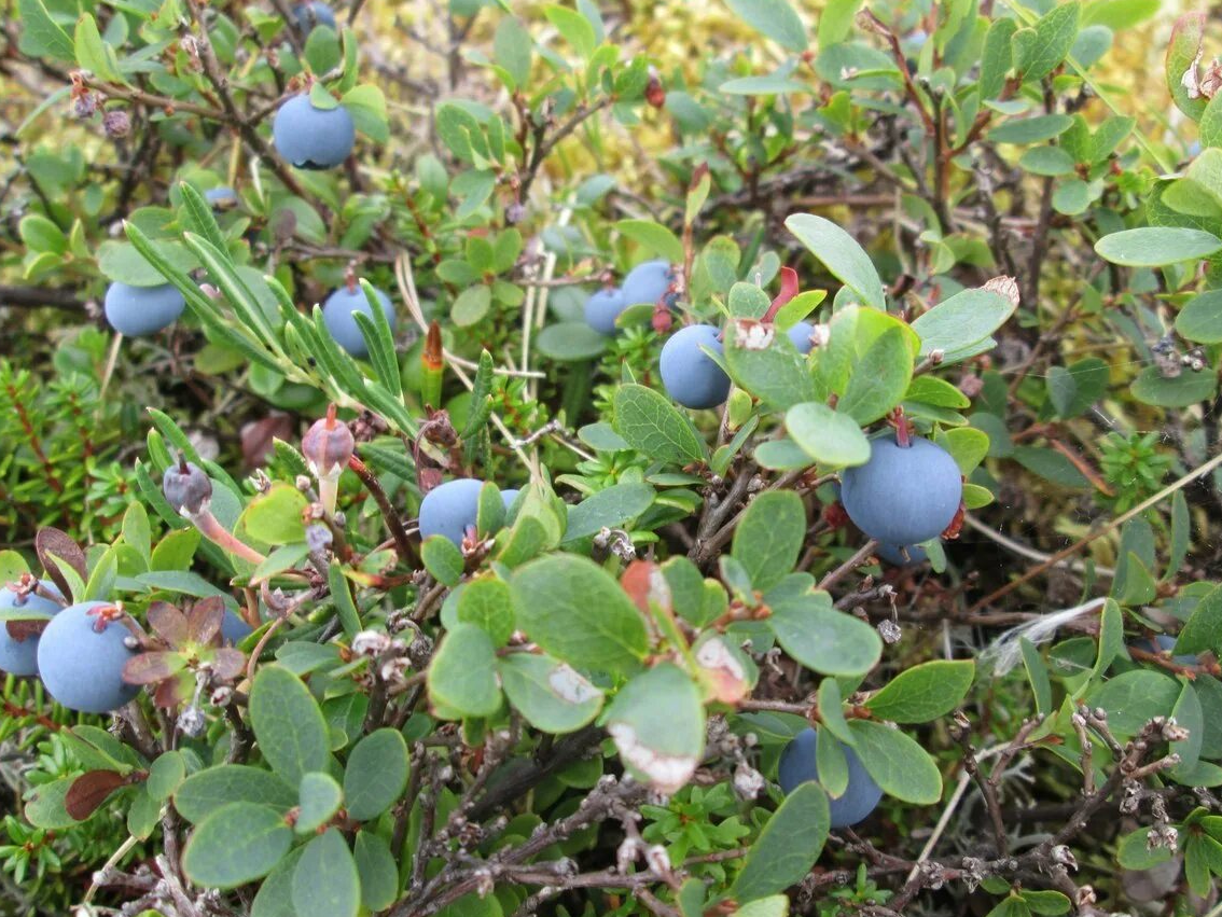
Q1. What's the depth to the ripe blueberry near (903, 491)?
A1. It's 118 millimeters away.

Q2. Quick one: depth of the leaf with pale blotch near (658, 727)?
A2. Approximately 96 millimeters.

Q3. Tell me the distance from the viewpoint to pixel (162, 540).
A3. About 141 millimeters from the camera.

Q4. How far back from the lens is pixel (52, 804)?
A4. The depth is 134 millimeters.

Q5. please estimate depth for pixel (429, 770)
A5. Roughly 130 millimeters from the viewpoint.

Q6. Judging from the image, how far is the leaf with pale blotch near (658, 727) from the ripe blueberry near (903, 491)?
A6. Around 33 millimeters, point to point.

